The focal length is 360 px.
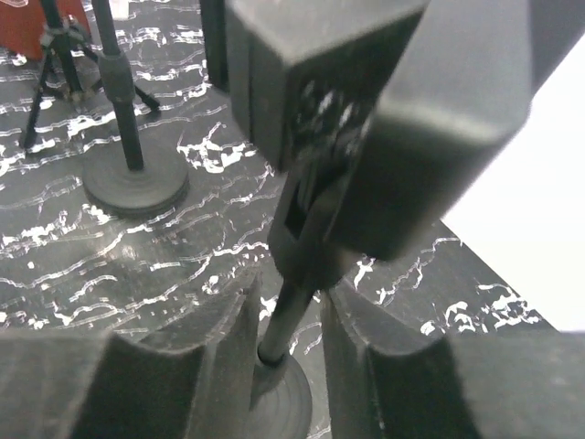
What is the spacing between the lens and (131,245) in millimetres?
350

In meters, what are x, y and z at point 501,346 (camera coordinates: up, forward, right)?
(-0.012, 0.033, 0.020)

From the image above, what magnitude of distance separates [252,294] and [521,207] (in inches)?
14.67

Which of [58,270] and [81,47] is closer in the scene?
[58,270]

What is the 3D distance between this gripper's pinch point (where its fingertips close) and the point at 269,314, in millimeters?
202

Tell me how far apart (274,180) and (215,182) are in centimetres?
7.2

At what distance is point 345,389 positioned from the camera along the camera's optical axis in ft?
0.23

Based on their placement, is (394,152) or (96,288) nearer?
(394,152)

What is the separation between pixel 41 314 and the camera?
0.30 metres

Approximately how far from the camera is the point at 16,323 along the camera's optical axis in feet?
0.95

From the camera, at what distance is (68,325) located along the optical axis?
296 mm

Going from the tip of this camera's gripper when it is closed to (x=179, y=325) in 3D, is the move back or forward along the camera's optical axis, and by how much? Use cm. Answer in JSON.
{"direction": "back", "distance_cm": 6.6}

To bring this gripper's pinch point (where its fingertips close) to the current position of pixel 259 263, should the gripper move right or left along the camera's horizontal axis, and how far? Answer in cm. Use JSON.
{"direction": "left", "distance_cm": 3.3}

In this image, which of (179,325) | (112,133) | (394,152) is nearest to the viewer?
(394,152)

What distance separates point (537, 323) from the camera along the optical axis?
39.5 cm

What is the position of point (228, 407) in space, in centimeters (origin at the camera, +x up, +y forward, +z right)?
(-3.7, 7.1, -1.3)

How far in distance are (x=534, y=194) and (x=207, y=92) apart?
0.43 meters

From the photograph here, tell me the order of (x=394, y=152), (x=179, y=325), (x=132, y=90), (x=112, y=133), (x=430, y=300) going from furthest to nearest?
(x=112, y=133)
(x=430, y=300)
(x=132, y=90)
(x=179, y=325)
(x=394, y=152)

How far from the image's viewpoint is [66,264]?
12.84 inches

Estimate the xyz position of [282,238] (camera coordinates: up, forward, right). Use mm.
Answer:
(-4, 87, -2)

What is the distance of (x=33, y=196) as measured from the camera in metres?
0.36

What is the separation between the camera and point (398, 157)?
47mm

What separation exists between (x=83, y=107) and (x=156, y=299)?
0.935 feet

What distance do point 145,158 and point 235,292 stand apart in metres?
0.34

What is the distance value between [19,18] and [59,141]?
18.5cm

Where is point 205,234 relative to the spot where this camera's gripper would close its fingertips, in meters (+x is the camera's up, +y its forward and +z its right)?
(0.008, 0.226, -0.090)

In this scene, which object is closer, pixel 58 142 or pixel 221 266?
pixel 221 266
